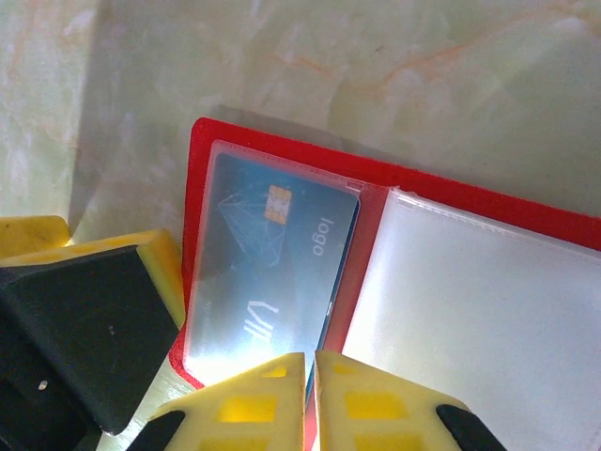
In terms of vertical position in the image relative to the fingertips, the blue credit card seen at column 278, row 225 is further up.
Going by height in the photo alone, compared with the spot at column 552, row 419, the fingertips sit higher.
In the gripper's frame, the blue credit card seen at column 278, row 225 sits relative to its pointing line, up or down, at 0.9 in up.
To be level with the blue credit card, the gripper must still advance 1.5 in.
